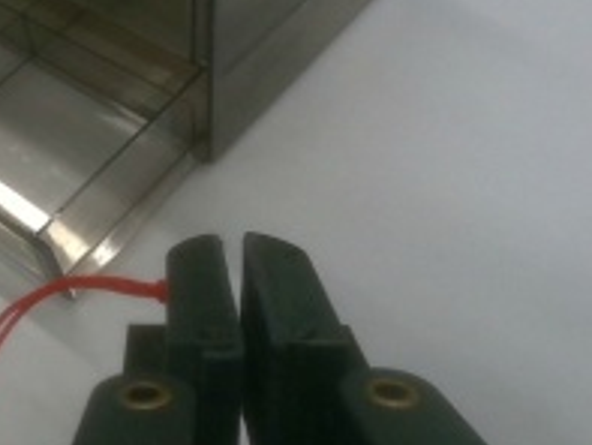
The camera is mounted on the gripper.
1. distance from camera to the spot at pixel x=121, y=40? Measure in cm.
19.0
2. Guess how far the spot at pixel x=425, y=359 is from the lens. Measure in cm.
18.0
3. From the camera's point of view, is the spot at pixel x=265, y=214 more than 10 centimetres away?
yes
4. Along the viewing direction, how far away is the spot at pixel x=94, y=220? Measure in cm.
17.4
